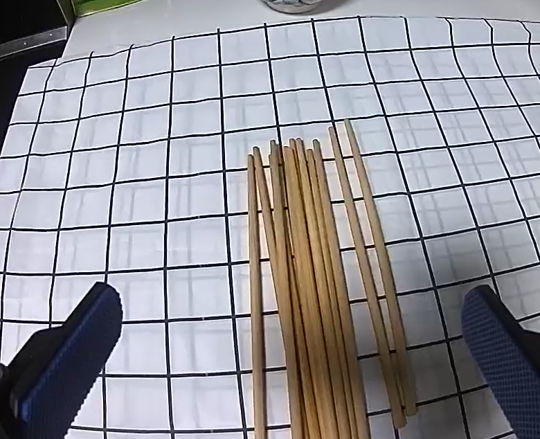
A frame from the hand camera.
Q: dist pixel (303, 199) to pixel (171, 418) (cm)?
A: 18.4
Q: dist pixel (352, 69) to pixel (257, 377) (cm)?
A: 28.2
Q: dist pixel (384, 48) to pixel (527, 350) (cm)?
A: 36.7
